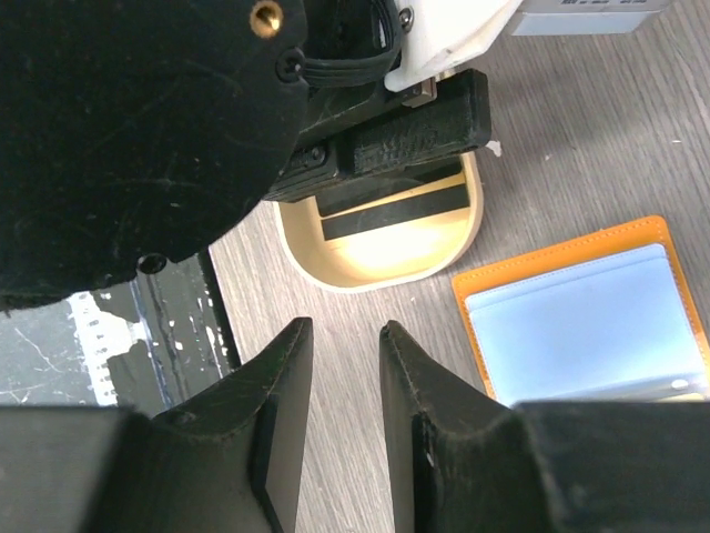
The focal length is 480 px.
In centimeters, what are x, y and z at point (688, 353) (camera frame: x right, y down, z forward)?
(15.1, 4.0, 21.6)

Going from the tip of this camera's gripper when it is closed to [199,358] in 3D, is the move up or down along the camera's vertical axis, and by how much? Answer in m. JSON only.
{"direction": "down", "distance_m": 0.043}

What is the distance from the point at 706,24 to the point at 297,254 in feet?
0.715

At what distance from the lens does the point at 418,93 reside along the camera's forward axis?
136 mm

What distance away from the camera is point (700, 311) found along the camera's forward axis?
0.726ft

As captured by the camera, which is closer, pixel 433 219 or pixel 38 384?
pixel 433 219

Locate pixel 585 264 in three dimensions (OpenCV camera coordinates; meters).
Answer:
(0.111, -0.001, 0.230)

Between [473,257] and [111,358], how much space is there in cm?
27.2

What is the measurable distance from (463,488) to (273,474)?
0.037 metres

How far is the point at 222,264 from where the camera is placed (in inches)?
12.50

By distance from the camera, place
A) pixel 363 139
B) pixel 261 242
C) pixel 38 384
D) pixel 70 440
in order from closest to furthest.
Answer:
1. pixel 70 440
2. pixel 363 139
3. pixel 261 242
4. pixel 38 384

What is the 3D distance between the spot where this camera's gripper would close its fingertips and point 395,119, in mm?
70

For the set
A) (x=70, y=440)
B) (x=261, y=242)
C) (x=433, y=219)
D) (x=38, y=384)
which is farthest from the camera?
(x=38, y=384)

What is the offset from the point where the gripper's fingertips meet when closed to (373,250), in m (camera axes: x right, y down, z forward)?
(0.014, -0.029, 0.125)

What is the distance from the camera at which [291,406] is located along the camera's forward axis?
0.327 ft

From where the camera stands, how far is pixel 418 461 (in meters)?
0.065

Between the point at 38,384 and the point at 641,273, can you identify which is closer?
the point at 641,273

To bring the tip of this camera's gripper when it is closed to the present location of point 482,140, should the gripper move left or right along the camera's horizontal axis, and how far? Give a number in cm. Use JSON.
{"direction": "right", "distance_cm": 4.2}

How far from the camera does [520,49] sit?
0.245 metres

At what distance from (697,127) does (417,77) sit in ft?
0.543

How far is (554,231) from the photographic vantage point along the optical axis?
0.243 meters

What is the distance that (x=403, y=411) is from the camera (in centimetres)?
8.5

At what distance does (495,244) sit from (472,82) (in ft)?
0.421

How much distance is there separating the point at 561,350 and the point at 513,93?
132 millimetres

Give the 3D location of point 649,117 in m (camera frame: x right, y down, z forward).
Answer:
(0.139, -0.070, 0.226)

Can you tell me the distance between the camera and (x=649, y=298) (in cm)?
22.1

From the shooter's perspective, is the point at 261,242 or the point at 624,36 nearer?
the point at 624,36
